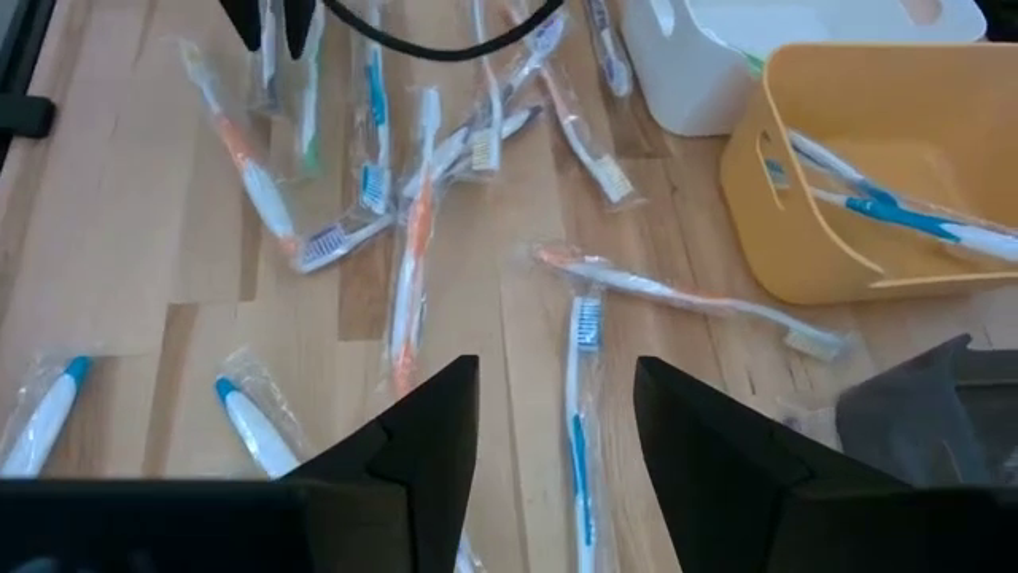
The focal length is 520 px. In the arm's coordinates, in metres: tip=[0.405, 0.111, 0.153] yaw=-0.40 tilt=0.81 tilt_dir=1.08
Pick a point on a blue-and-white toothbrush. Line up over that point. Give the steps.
Blue-and-white toothbrush: pixel (37, 438)
Going straight down, the gripper lands at: (496, 465)
Gap right in the image ~ -0.209 m
Gap up in the image ~ 0.006 m
Image right, in the arm's axes = (cos(yaw), sin(yaw)) = (cos(-0.40), sin(-0.40)) = (0.921, -0.389)
Image up, in the arm's axes = (-sin(yaw), cos(yaw)) = (0.389, 0.921)
Move = gap right * image right + gap up * image up = -0.209 * (0.921, -0.389) + 0.006 * (0.389, 0.921) = (-0.190, 0.087) m
Target = tip + move = (0.405, 0.111) + (-0.190, 0.087) = (0.215, 0.198) m
Length of the move = sqrt((-0.190)**2 + 0.087**2) = 0.209 m
Lined up before moving (within 0.02 m)? 0.209 >= 0.02, so no
